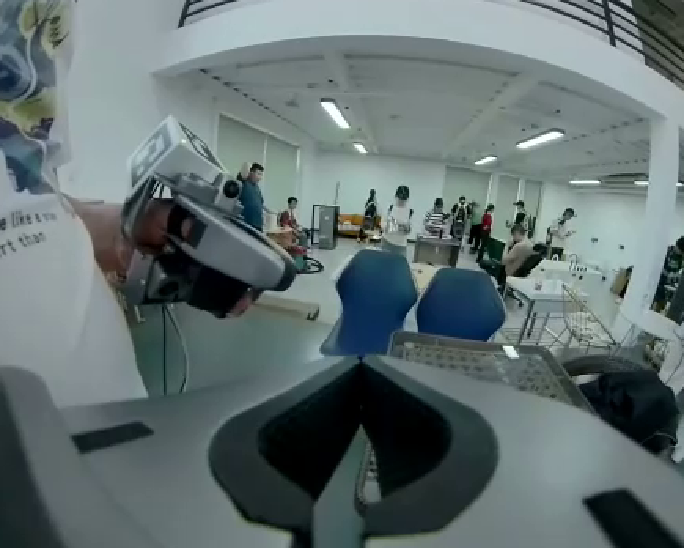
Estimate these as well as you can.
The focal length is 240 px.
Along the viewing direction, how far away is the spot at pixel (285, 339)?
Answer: Roughly 2.01 m from the viewpoint.
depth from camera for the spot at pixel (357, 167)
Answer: Looks like 5.27 m.
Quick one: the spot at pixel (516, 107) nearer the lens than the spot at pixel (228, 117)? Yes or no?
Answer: yes
